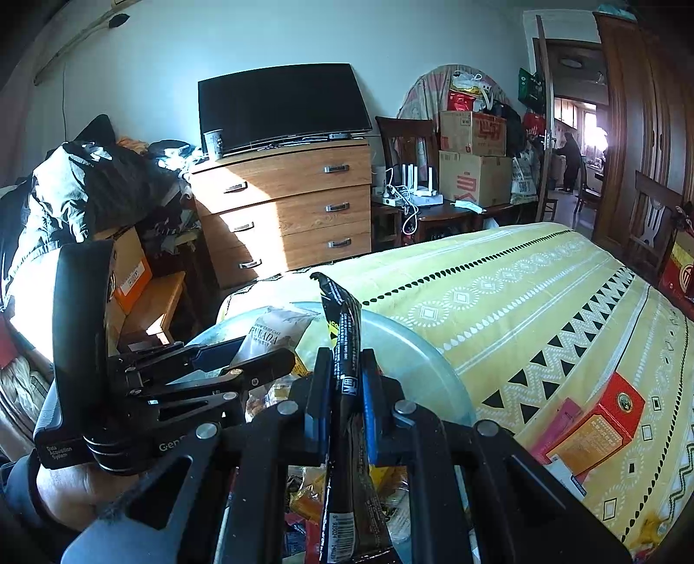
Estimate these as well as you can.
### What's the depth to the surface at <420, 411>, in cm? Tell me briefly.
Its depth is about 7.5 centimetres.

### From where the camera sits, does the surface at <540, 269> lie nearer than the surface at <351, 228>? True or false?
true

### Of the surface at <445, 139> and the surface at <261, 222>, which one is farther from the camera? Tell me briefly.
The more distant is the surface at <445, 139>.

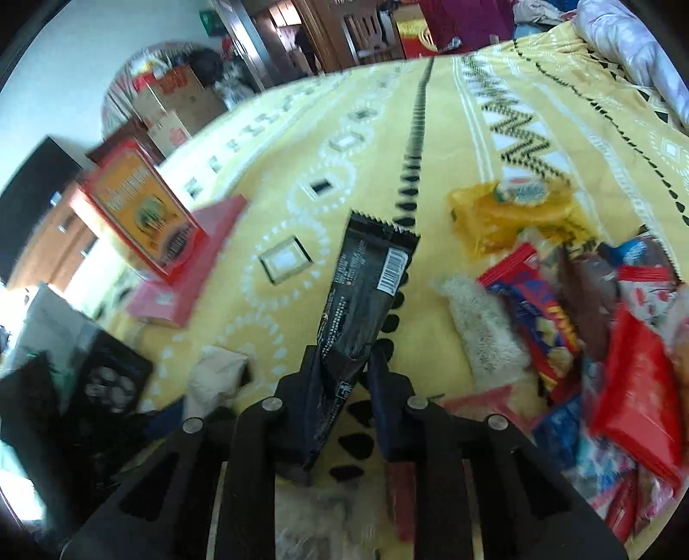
### What's the depth to the surface at <249, 115>, in cm? Tell me briefly.
Its depth is about 65.4 centimetres.

### From where the camera sits, does the surface at <504, 429> lie nearer than the surface at <394, 383>? True or false?
true

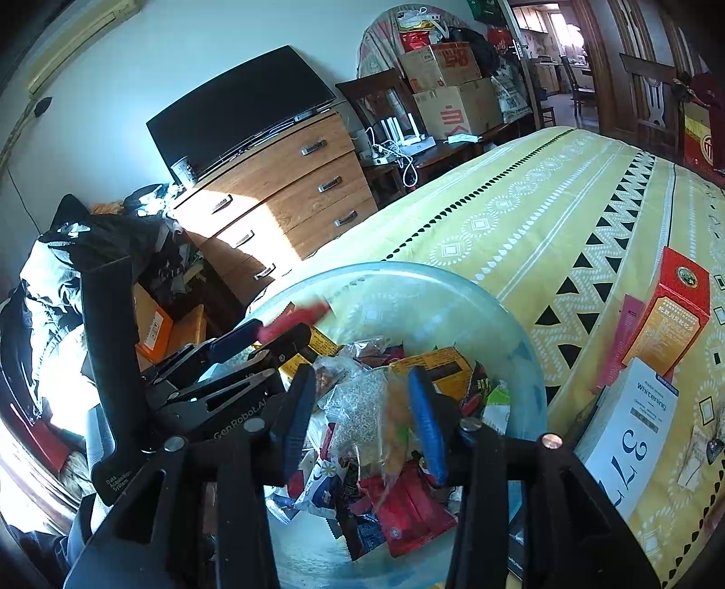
### What's the depth to the surface at <405, 163>, in cm? Tell me briefly.
Its depth is about 119.1 centimetres.

### From where the camera sits, does the surface at <600, 306> lie nearer than the surface at <318, 79>? True or false?
true

